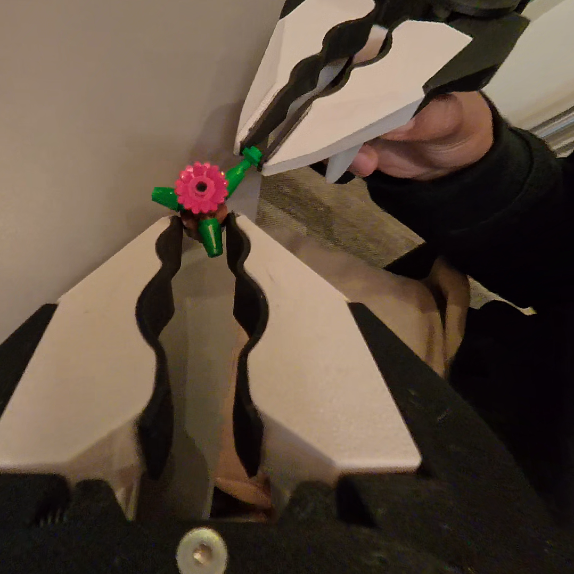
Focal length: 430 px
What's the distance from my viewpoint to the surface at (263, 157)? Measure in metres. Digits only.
0.140
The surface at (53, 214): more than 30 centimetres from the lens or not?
Nope.
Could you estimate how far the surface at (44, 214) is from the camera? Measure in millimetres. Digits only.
134
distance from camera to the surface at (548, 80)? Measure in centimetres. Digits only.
265.9
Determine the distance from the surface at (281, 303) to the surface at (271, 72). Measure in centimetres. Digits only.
9.4
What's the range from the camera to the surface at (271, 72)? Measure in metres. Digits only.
0.148
